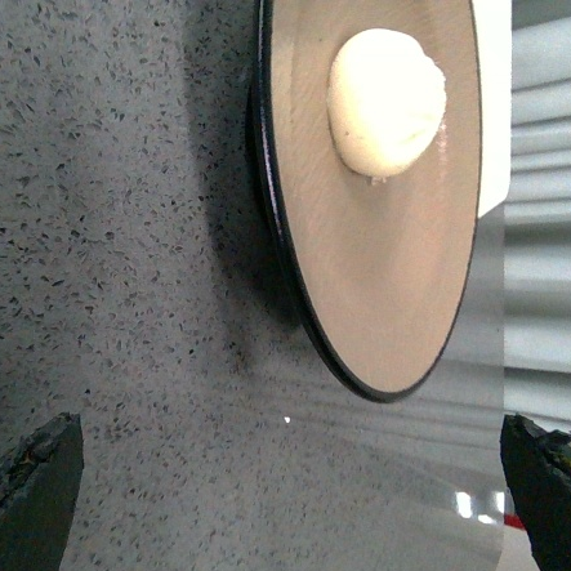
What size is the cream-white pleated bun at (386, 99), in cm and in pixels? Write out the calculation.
Actual span ≈ 5.4 cm
Edge pixels: (386, 30), (386, 175)
Apparent span = 175 - 30 = 145 px
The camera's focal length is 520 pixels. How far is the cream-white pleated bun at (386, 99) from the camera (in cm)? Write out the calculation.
Distance = focal length * actual span / apparent span = 520 * 5.4 / 145 = 19.4 cm
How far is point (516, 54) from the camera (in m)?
0.562
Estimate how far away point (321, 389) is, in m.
0.264
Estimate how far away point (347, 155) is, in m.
0.207
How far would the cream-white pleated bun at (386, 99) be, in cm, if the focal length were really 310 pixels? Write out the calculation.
Distance = focal length * actual span / apparent span = 310 * 5.4 / 145 = 11.5 cm
